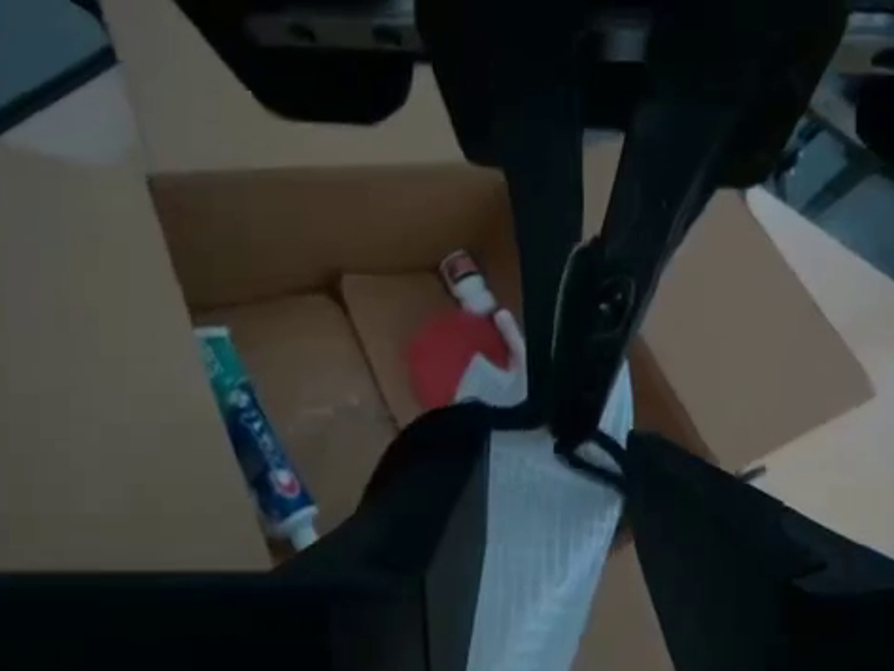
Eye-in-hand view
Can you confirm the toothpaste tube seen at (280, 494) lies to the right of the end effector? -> no
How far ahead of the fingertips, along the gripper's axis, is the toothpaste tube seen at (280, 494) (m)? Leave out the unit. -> 0.266
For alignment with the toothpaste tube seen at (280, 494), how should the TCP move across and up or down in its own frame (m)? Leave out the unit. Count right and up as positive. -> [-0.161, -0.193]
